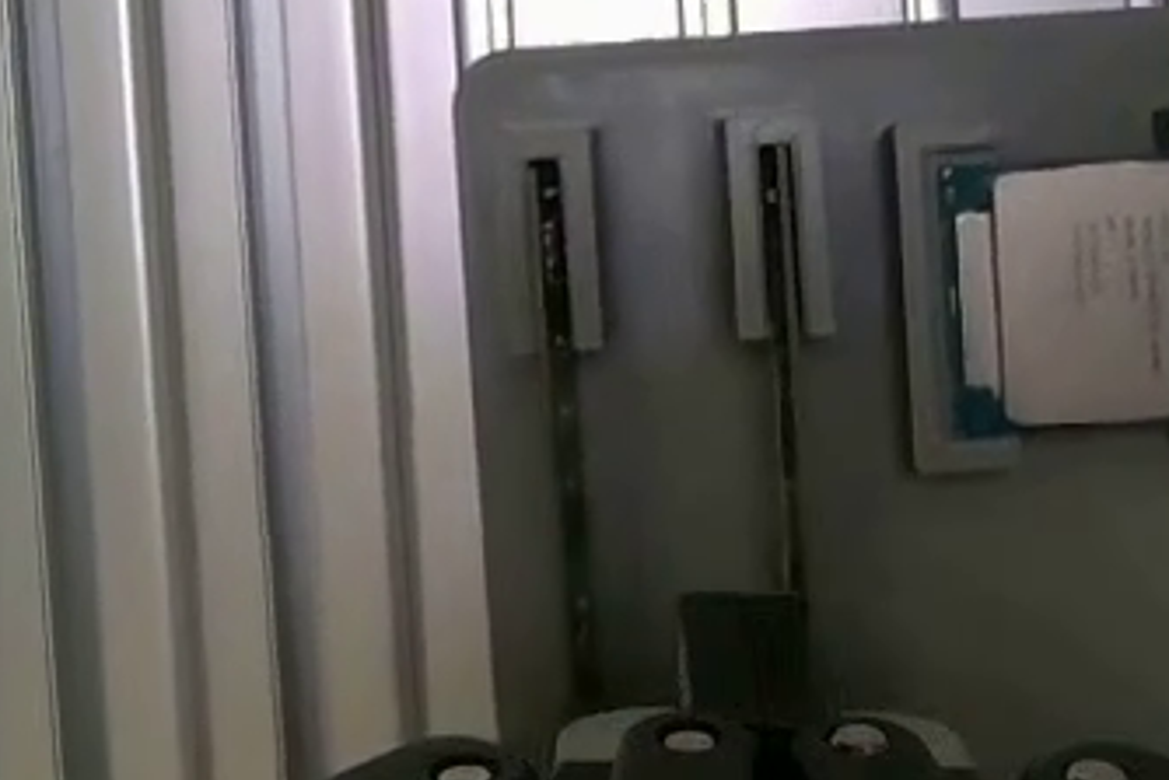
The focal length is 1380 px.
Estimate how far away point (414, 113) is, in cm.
24.5
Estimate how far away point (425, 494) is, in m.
0.246
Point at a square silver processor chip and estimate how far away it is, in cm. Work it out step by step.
Location: (1111, 250)
Edges: (1105, 166), (1120, 421)
Span in the image = √((1120 - 1105)² + (421 - 166)²) = 255 px
Physical span ≈ 4.2 cm
Depth = focal length · physical span / span in the image = 1380 · 4.2 / 255 = 22.7 cm
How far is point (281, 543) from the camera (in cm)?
24.7
